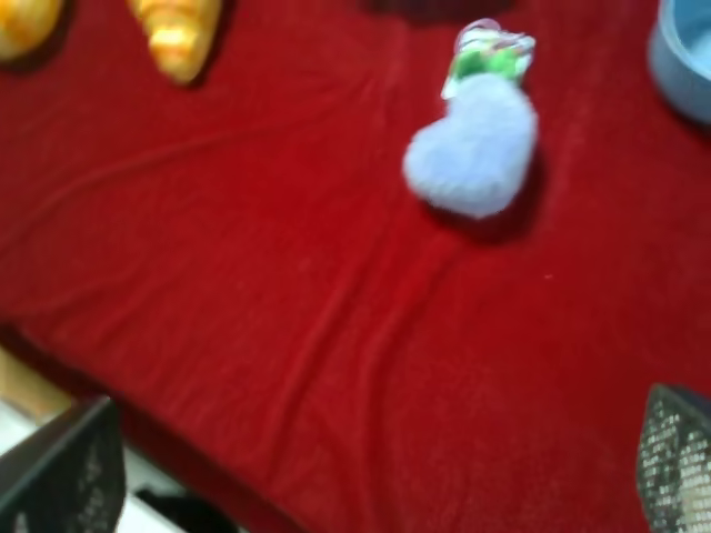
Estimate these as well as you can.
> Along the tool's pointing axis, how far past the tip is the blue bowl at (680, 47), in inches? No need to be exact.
13
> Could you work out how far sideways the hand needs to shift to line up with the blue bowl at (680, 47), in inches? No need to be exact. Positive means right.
+8
